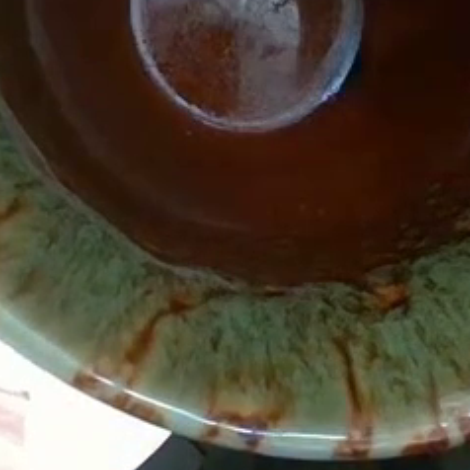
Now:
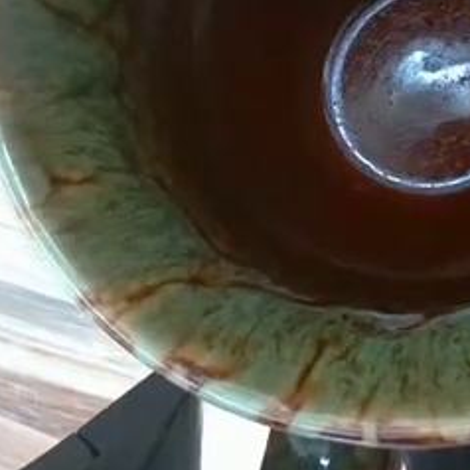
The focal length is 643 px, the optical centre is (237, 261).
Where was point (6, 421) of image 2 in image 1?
out of view
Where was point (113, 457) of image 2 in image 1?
on the gripper
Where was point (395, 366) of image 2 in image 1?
on the gripper
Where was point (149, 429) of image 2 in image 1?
on the gripper
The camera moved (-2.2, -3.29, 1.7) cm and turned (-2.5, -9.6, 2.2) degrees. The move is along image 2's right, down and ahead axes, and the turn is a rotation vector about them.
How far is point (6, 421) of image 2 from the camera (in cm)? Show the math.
In image 1: out of view, so can't triangulate
Depth ~ 41.9 cm
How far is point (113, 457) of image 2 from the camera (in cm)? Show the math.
In image 1: it moves with the camera, so can't triangulate
Depth ~ 6.9 cm
